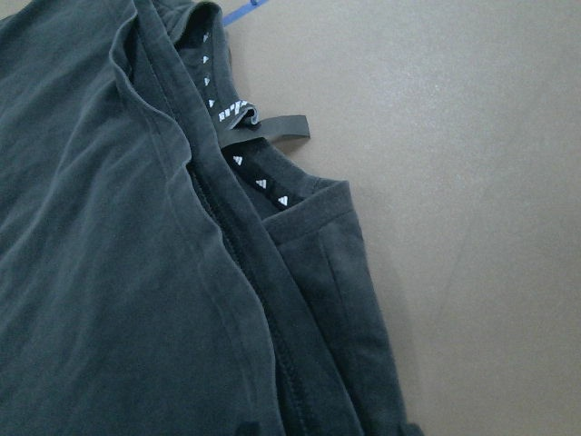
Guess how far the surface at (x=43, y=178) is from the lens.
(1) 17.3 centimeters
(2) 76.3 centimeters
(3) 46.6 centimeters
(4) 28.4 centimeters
(4)
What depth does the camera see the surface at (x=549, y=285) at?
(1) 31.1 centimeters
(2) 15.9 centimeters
(2)
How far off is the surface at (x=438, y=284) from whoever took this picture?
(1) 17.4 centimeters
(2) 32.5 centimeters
(1)
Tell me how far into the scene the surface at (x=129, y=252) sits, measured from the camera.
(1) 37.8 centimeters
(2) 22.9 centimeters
(2)
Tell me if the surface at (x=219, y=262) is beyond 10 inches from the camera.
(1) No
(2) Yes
(1)
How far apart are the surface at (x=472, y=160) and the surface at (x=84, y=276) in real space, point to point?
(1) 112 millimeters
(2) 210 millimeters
(2)
